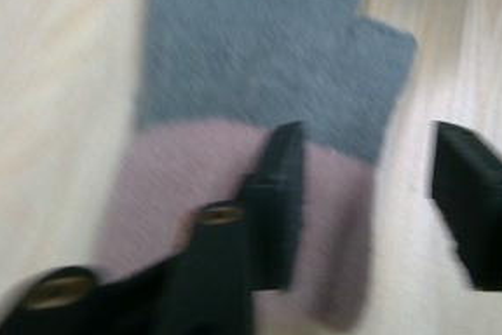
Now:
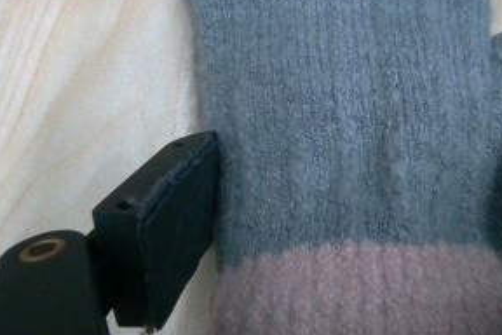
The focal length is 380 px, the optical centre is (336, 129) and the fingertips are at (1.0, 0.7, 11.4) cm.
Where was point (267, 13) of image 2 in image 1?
out of view
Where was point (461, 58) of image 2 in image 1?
[324, 27]
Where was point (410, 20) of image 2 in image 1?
[295, 0]
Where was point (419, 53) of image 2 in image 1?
[293, 20]
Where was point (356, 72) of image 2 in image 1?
[247, 28]
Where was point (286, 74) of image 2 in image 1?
[203, 25]
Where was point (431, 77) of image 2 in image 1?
[297, 34]
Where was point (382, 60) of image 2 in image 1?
[267, 22]
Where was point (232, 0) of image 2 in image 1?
out of view
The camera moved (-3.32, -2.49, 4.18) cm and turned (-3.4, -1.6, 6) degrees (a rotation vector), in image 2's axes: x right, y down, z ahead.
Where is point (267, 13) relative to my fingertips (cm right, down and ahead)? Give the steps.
In image 1: out of view, so can't triangulate
Depth ≈ 9.7 cm
Right of the camera = (x − centre x) × depth ÷ focal length = (267 − 336) × 9.7 ÷ 380 = -1.8 cm
Down from the camera = (y − centre y) × depth ÷ focal length = (13 − 129) × 9.7 ÷ 380 = -3.0 cm
From the fingertips = (right, down, depth) − fingertips = (-1.8, -3.0, 9.7) − (1.0, 0.7, 11.4) = (-2.8, -3.7, -1.7) cm
Would closing now pinch that exact spot? no
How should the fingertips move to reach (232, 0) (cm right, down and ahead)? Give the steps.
In image 1: out of view, so can't triangulate
Depth ≈ 10.0 cm
Right of the camera = (x − centre x) × depth ÷ focal length = (232 − 336) × 10.0 ÷ 380 = -2.7 cm
Down from the camera = (y − centre y) × depth ÷ focal length = (0 − 129) × 10.0 ÷ 380 = -3.4 cm
From the fingertips = (right, down, depth) − fingertips = (-2.7, -3.4, 10.0) − (1.0, 0.7, 11.4) = (-3.7, -4.1, -1.4) cm
Would closing now pinch that exact spot? no
